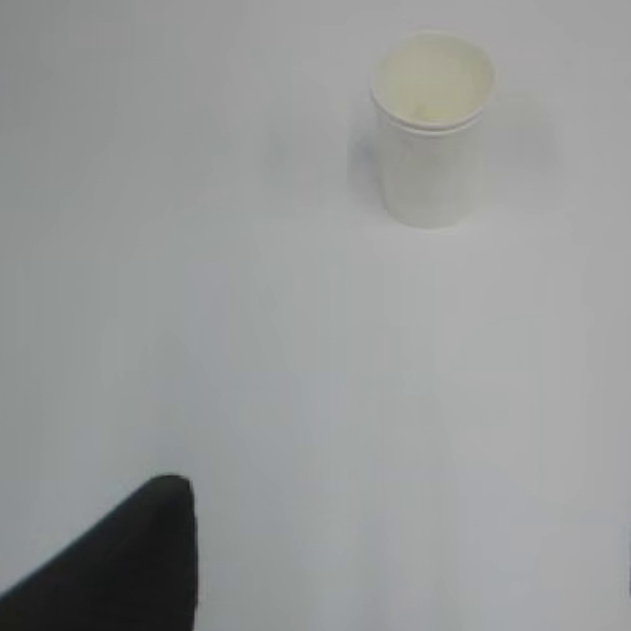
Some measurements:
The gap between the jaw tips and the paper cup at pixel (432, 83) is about 39.0cm.
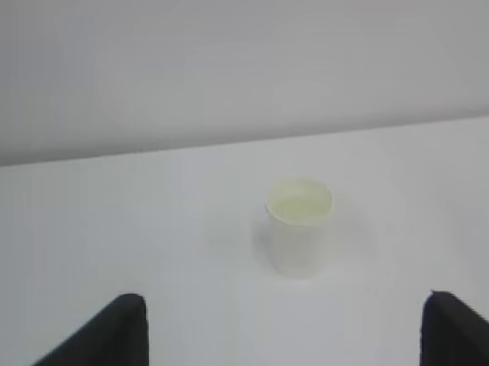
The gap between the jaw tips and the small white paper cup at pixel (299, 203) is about 41.5cm.
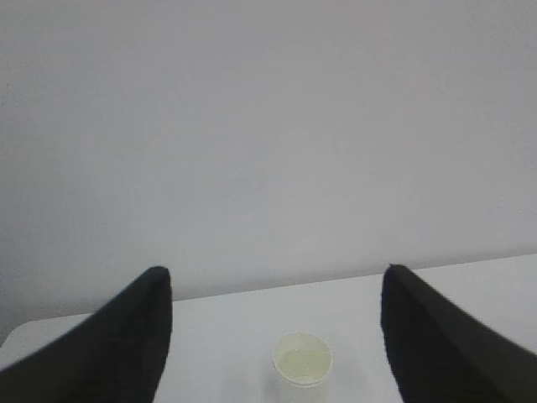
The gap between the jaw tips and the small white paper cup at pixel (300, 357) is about 39.3cm.
